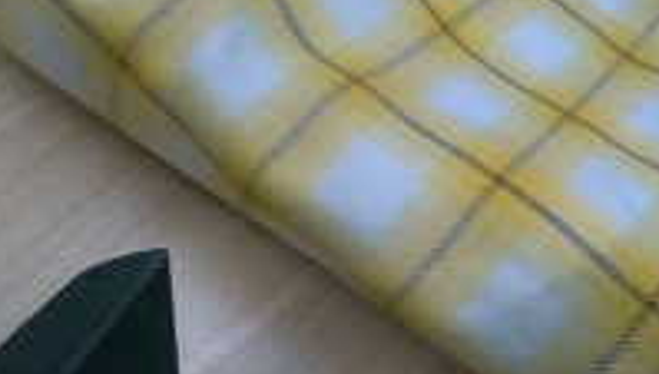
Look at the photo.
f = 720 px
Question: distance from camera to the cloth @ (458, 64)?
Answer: about 14.1 centimeters

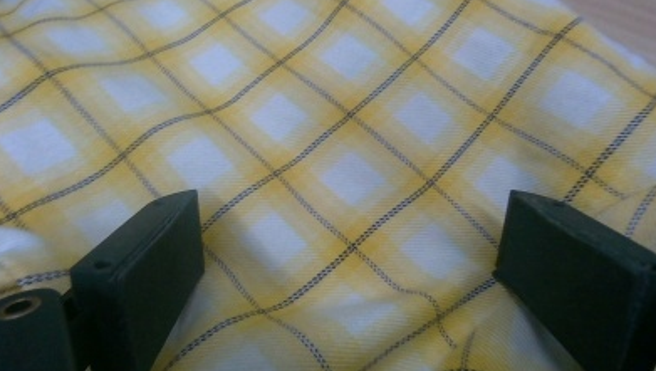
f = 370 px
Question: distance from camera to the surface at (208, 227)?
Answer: about 9.9 centimeters

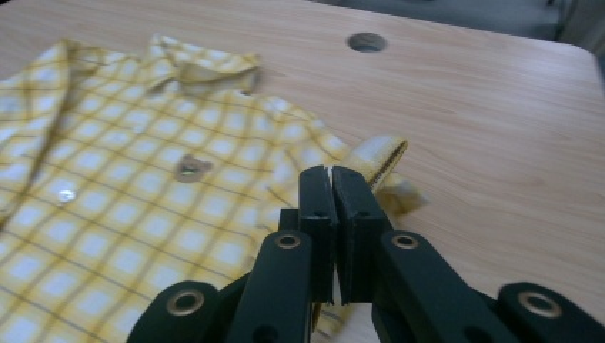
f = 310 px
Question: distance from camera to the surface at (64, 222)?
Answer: about 22.7 centimeters

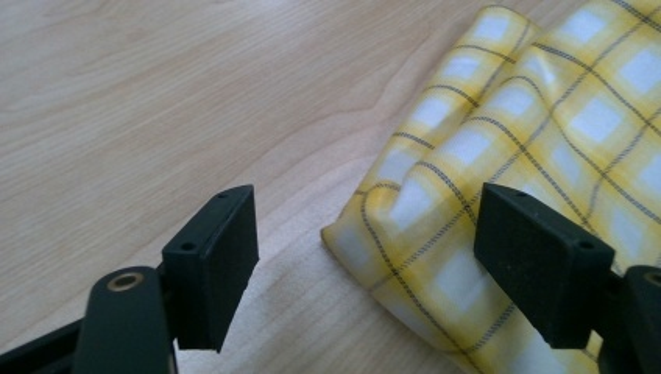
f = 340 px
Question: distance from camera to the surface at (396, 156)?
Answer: about 13.0 centimeters

